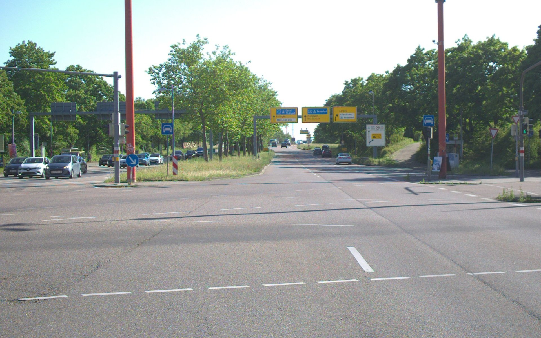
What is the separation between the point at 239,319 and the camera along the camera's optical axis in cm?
922

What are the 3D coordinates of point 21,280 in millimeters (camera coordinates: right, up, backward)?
(-3025, -1393, -11827)

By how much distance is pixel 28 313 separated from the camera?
9.53 meters

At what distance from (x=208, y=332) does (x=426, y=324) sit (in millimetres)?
2021

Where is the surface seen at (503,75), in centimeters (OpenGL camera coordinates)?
(1760, 674, -7224)

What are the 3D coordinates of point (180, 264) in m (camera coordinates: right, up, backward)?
(-1.22, -1.35, -13.31)

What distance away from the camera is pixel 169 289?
1105cm

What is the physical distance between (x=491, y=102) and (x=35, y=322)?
227ft

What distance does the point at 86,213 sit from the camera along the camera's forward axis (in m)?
24.0

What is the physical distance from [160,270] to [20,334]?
4308 millimetres

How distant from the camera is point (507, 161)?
74.0 meters

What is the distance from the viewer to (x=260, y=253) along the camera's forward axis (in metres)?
14.8

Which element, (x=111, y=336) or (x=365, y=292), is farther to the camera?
(x=365, y=292)

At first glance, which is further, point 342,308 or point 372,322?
point 342,308

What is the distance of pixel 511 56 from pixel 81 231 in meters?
58.5

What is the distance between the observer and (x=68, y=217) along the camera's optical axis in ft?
73.9

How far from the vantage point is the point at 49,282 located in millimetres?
11558

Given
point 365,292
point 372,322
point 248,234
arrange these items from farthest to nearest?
1. point 248,234
2. point 365,292
3. point 372,322

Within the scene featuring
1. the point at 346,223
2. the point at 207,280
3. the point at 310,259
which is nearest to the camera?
the point at 207,280

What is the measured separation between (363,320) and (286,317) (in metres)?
0.78

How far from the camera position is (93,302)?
33.2ft

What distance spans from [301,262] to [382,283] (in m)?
2.16

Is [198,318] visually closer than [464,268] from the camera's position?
Yes
